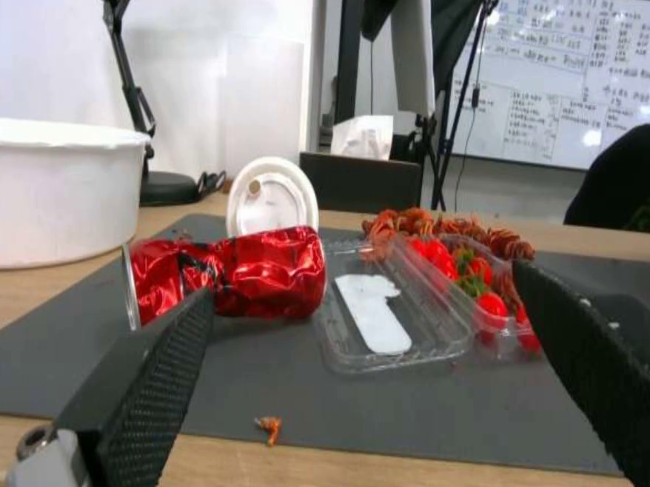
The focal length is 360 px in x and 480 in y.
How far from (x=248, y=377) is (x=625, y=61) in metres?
3.093

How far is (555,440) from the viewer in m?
0.186

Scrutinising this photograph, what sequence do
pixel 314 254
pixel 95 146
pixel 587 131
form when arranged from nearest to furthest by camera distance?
pixel 314 254 → pixel 95 146 → pixel 587 131

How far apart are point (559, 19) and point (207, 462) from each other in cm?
290.8

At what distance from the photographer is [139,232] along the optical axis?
1.490 ft

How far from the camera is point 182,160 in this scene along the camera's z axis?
77.5 centimetres

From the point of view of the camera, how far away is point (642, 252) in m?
0.604

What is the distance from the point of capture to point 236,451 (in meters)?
0.164

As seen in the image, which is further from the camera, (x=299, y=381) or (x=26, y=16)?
(x=26, y=16)

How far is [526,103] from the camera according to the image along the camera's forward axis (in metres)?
2.405

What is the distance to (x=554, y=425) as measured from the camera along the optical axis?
0.644 feet

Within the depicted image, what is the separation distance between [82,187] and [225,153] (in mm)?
418

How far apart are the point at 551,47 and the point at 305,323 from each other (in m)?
2.743

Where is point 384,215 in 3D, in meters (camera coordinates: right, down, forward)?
(0.081, -0.029, 0.490)

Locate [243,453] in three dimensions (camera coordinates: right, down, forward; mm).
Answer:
(-37, 72, 164)

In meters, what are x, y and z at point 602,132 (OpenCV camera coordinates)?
(1.907, -0.571, 2.435)

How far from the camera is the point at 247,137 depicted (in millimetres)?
726

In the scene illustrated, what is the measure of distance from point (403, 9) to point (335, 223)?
102.1cm

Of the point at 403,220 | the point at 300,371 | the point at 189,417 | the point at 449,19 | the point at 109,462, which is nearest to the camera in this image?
the point at 109,462

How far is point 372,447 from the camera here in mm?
171

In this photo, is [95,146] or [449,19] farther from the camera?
[449,19]

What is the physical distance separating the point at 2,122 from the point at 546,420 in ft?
1.946

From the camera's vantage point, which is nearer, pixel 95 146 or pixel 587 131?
pixel 95 146
